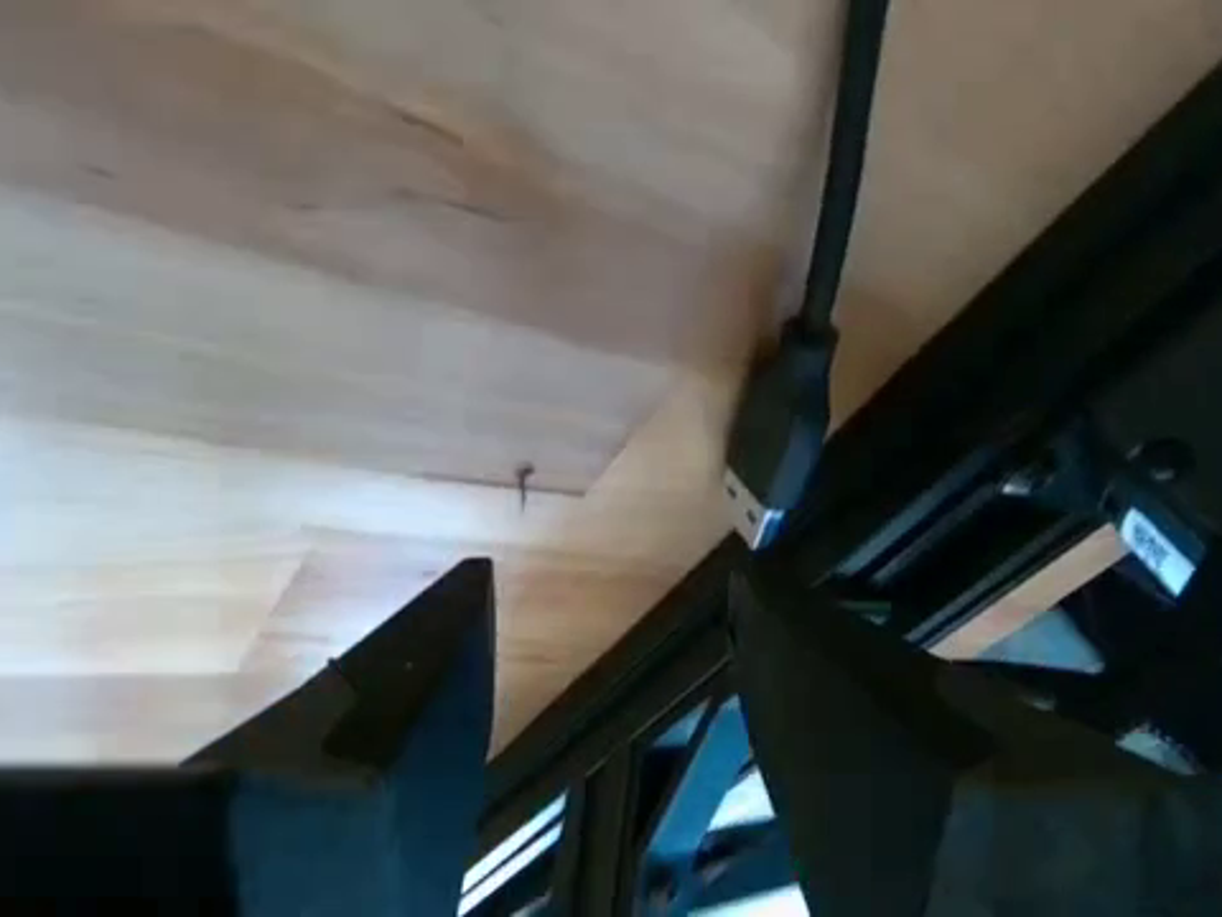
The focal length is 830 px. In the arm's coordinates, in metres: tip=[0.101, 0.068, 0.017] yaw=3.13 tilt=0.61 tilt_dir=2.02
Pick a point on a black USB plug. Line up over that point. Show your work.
Black USB plug: at (775, 447)
Spot straight below the gripper: (552, 426)
Error right in the picture ≈ 0.037 m
Error up in the picture ≈ -0.011 m
Picture right, in the arm's axes = (cos(yaw), sin(yaw)) = (cos(3.13), sin(3.13)) = (-1.000, 0.012)
Picture up, in the arm's axes = (-sin(yaw), cos(yaw)) = (-0.012, -1.000)
Move = error right × picture right + error up × picture up = 0.037 × (-1.000, 0.012) + (-0.011) × (-0.012, -1.000) = (-0.037, 0.011) m
New position = tip + move = (0.101, 0.068) + (-0.037, 0.011) = (0.064, 0.079) m
Distance to move = √((-0.037)² + 0.011²) = 0.039 m
Lined up already (within 0.02 m)? 0.039 ≥ 0.02, so no
